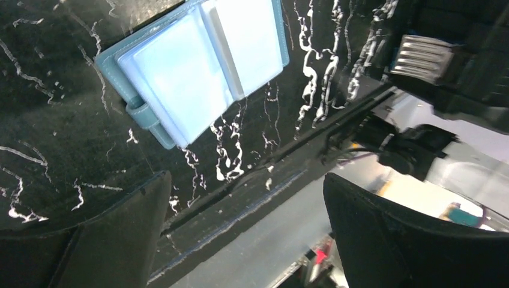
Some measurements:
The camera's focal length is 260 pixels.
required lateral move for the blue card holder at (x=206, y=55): left
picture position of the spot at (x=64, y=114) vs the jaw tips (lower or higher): higher
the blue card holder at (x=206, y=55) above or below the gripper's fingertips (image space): above
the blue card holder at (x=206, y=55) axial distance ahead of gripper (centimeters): 11
